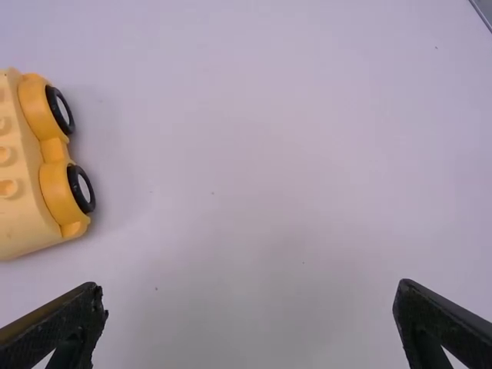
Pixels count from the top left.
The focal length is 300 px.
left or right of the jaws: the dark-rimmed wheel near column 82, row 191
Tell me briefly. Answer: From what I can see, left.
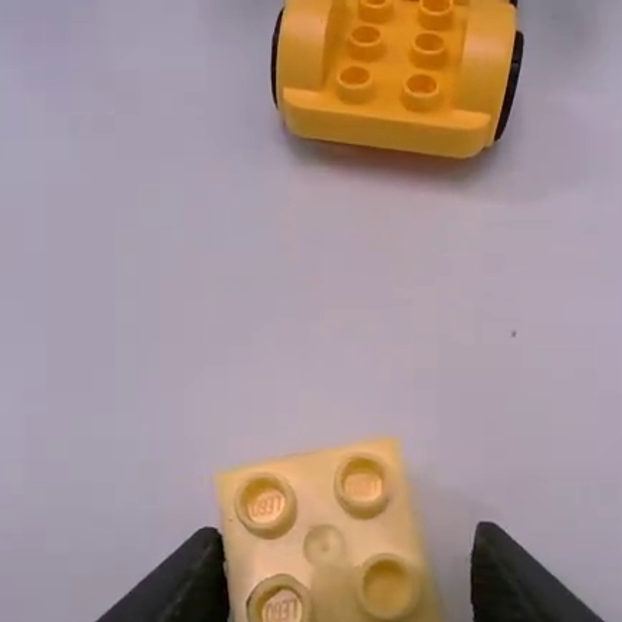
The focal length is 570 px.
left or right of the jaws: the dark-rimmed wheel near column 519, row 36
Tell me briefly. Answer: From what I can see, right.
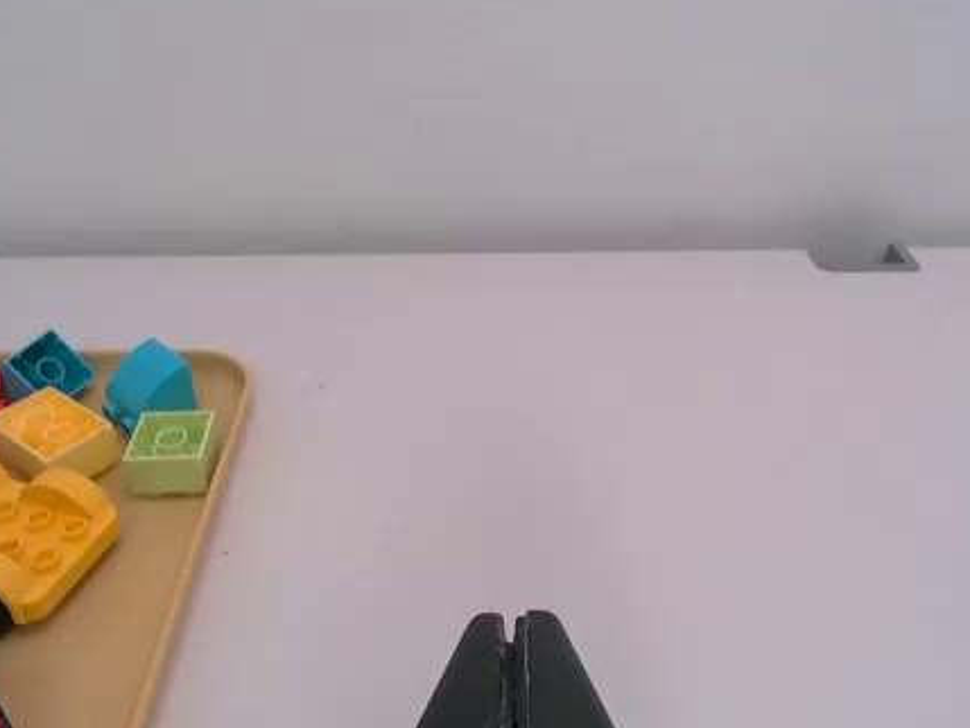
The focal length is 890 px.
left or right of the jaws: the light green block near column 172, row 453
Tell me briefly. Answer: From what I can see, left.
